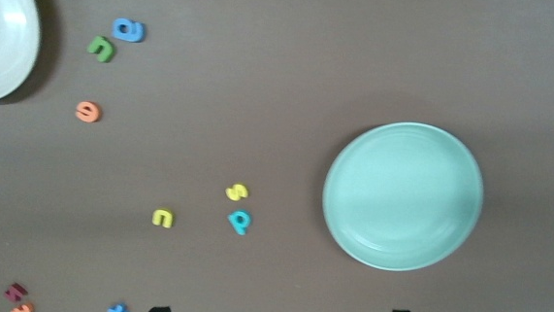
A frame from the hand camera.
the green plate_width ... 8 inches
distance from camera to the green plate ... 19 inches
